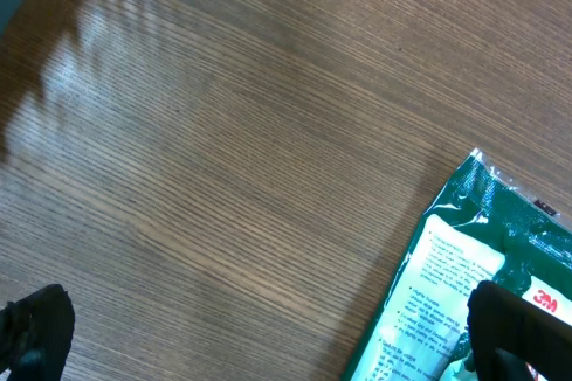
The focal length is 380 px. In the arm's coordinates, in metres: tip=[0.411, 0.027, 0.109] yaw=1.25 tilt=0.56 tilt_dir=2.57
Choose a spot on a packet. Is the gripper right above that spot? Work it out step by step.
Packet: pixel (493, 235)
Going straight down, the gripper lands at: (238, 249)
Error right in the picture: about 0.153 m
Error up in the picture: about 0.008 m
Picture right, in the arm's axes = (cos(yaw), sin(yaw)) = (cos(1.25), sin(1.25)) = (0.315, 0.949)
Picture up, in the arm's axes = (-sin(yaw), cos(yaw)) = (-0.949, 0.315)
Move = error right * picture right + error up * picture up = 0.153 * (0.315, 0.949) + 0.008 * (-0.949, 0.315) = (0.041, 0.148) m
Goal = tip + move = (0.411, 0.027) + (0.041, 0.148) = (0.452, 0.175) m
Length of the move = sqrt(0.041^2 + 0.148^2) = 0.154 m
Lined up (within 0.02 m)? 0.154 >= 0.02, so no
